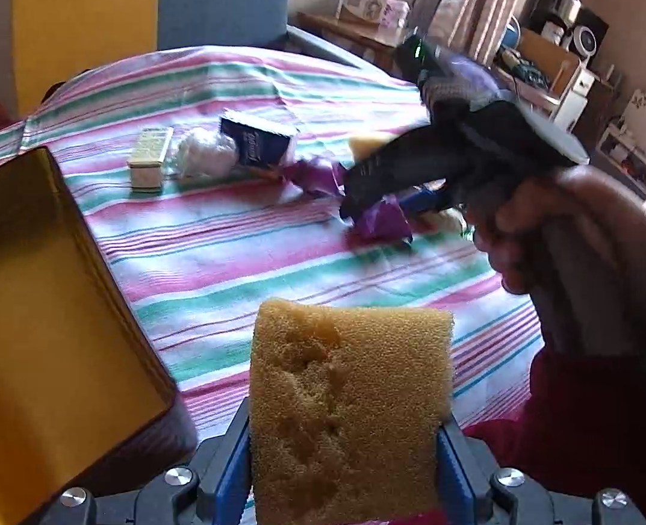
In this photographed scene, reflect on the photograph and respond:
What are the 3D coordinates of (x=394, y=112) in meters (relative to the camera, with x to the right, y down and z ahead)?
(0.108, -0.238, 0.544)

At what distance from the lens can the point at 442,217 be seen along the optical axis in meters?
0.357

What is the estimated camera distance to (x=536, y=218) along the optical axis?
15.7 cm

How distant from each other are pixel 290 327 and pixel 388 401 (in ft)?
0.109

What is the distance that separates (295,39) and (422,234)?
85.5 cm

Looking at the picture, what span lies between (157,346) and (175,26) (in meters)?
0.902

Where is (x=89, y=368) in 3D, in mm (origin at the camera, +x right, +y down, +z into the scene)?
(-137, 57, 178)

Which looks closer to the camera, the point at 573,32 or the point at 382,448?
the point at 382,448

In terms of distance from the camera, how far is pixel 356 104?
535mm

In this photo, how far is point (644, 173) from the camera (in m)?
1.859

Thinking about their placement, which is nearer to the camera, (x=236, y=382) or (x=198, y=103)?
(x=236, y=382)

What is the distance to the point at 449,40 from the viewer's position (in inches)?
54.07

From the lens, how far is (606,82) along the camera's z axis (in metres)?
1.896

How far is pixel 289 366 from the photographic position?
0.317 ft

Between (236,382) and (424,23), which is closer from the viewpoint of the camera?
(236,382)

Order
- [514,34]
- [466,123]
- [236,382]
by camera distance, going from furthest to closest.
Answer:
[514,34] → [236,382] → [466,123]

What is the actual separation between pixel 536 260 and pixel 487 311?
11.9cm

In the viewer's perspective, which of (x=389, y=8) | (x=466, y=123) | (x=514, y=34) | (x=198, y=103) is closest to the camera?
(x=466, y=123)

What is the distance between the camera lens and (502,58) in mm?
1482

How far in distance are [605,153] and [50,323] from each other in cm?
304.3

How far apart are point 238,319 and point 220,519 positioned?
0.171 m

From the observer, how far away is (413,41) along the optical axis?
205 mm

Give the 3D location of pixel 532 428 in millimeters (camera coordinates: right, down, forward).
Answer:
(114, 88, 163)
